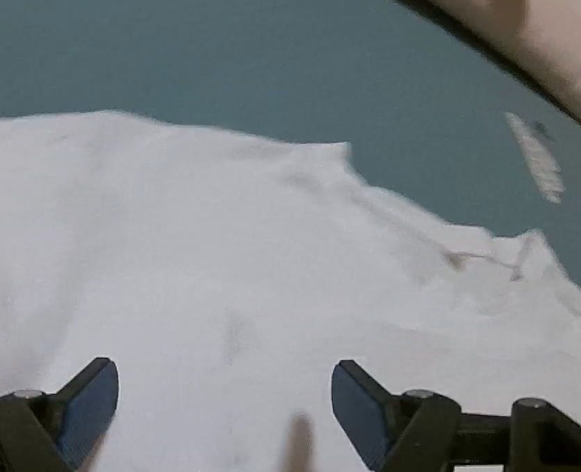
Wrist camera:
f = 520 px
### From where the camera stands, is the surface at (174, 23) or the surface at (556, 106) closer?
The surface at (174, 23).

### How much further from the camera does the surface at (559, 118) appear to be than the surface at (431, 105) in cm?
24.7 centimetres.

### For this photo, is the surface at (347, 373) or the surface at (65, 1) closer to the camera?
The surface at (347, 373).

### What's the depth of the surface at (369, 213) in this frame in cm?
28.0 centimetres.

### How far off is the surface at (65, 1) from the surface at (369, 213) in cm?
22.6 centimetres.

